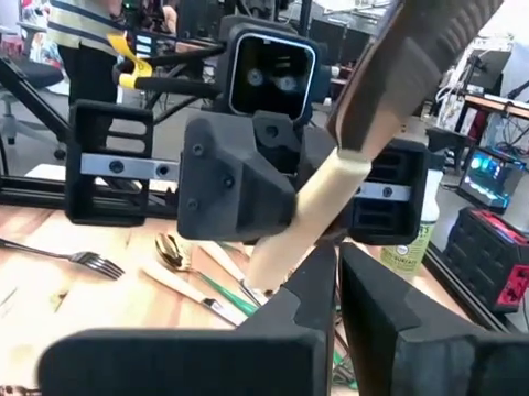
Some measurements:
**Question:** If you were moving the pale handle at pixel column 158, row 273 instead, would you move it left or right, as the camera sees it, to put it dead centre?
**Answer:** Right

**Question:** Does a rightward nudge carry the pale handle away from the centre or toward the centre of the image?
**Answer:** Toward the centre

